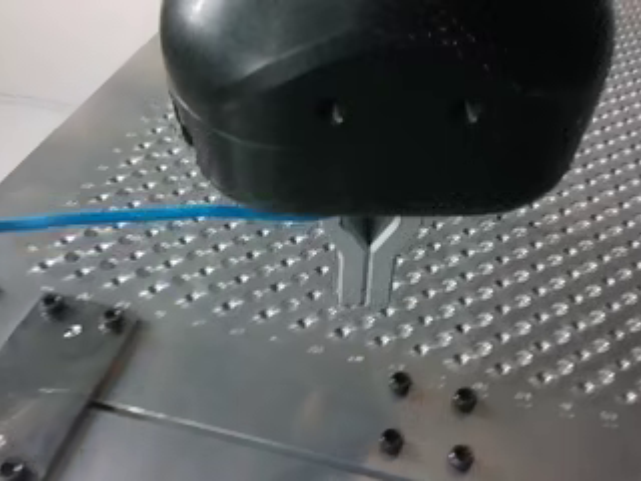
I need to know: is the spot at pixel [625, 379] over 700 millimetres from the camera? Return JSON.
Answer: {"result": false}
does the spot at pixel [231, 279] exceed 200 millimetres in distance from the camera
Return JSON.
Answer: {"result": true}
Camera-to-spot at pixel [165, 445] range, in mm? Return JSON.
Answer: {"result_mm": 250}
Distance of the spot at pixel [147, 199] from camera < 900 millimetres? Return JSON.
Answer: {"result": true}
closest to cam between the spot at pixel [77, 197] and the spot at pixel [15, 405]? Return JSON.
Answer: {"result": "spot at pixel [15, 405]"}
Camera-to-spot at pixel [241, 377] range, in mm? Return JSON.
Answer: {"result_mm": 279}
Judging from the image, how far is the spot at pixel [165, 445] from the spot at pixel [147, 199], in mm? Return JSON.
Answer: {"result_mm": 167}
